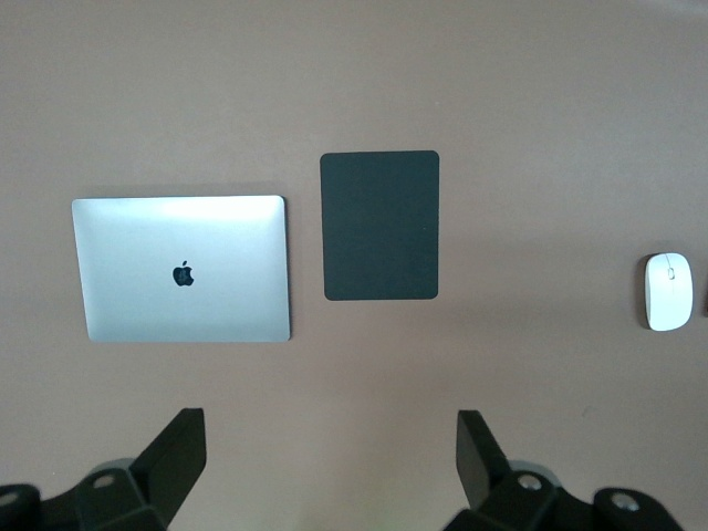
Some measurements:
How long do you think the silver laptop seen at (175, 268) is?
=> Approx. 12.0 inches.
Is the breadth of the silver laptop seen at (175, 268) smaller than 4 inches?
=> No.
